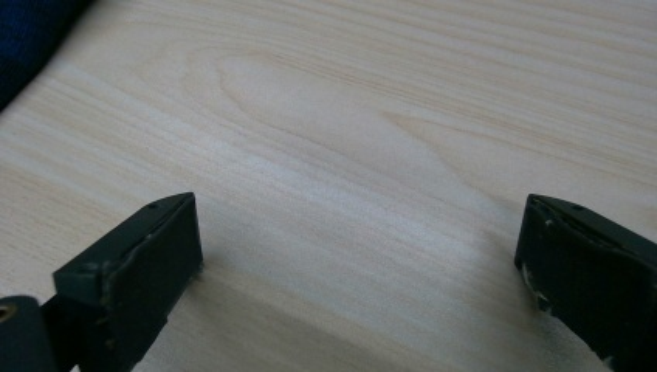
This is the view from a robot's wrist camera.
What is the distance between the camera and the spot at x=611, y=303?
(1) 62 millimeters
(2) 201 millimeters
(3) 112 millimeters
(1)

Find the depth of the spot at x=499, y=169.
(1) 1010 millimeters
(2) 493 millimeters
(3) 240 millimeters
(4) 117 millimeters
(4)

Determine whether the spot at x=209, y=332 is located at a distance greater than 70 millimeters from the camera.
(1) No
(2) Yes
(2)

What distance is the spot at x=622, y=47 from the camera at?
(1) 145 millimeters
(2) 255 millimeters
(1)

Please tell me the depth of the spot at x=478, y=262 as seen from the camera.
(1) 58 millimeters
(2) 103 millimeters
(2)

